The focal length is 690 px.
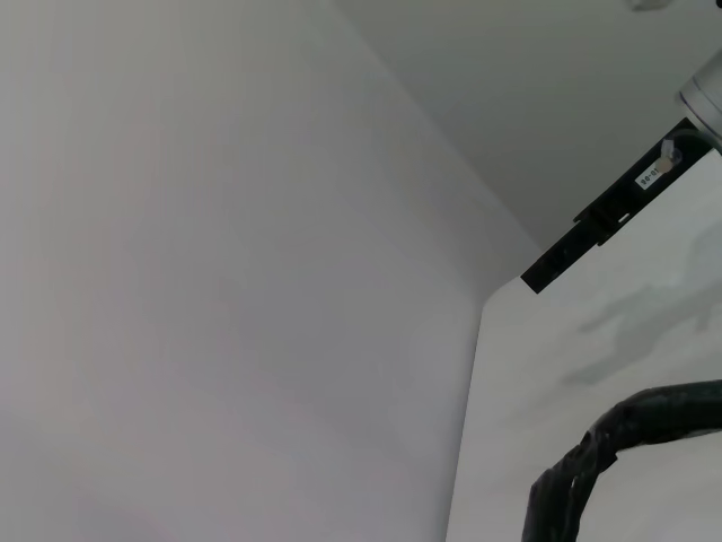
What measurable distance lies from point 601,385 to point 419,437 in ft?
0.499

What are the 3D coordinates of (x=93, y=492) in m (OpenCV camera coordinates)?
(-0.126, 0.106, 0.337)

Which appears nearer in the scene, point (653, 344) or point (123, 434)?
point (123, 434)

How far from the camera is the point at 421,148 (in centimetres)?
86.1

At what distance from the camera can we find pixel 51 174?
1.332ft

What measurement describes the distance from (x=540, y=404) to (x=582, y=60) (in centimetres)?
43.4

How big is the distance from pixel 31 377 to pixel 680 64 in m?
0.736

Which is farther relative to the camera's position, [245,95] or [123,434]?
[245,95]

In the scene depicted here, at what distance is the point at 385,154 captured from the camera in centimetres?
77.4

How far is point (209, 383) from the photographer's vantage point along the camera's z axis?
425 mm

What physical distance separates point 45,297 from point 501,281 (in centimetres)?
60.5

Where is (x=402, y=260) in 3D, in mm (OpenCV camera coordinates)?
(49, -14, 692)

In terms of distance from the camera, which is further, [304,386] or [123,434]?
[304,386]

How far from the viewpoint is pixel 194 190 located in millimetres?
499

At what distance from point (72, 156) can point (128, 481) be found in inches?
7.89

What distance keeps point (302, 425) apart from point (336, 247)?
0.624 ft

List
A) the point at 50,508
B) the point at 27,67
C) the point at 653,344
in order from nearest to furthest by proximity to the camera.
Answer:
the point at 50,508 < the point at 27,67 < the point at 653,344

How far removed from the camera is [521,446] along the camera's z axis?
1.852ft

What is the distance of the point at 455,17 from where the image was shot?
809 millimetres

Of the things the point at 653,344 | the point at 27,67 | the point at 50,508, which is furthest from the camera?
the point at 653,344

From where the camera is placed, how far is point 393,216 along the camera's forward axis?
72.1cm

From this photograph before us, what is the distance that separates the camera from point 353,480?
48.4 cm

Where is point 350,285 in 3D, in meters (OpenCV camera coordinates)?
(-0.003, 0.010, 0.598)
